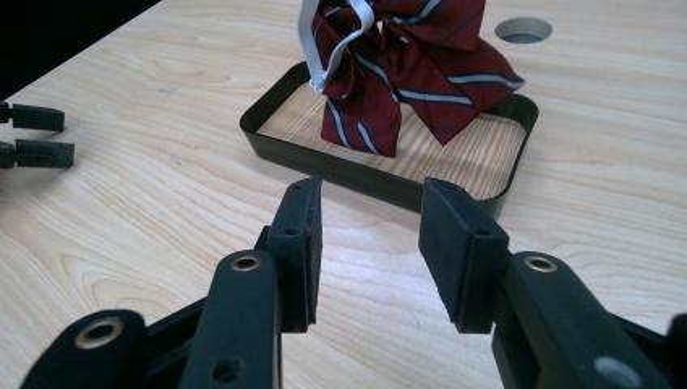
the spot at pixel x=341, y=85 observed depth ... 0.236 m
3D distance between the spot at pixel x=567, y=170 and the spot at pixel x=341, y=85 ... 0.157 m
farther from lens, the spot at pixel x=182, y=242 or the spot at pixel x=478, y=268 ... The spot at pixel x=182, y=242
closer to viewer the spot at pixel x=157, y=132 vs the spot at pixel x=196, y=196 ... The spot at pixel x=196, y=196
less depth (the spot at pixel x=567, y=170 vs the spot at pixel x=88, y=230) ... The spot at pixel x=567, y=170
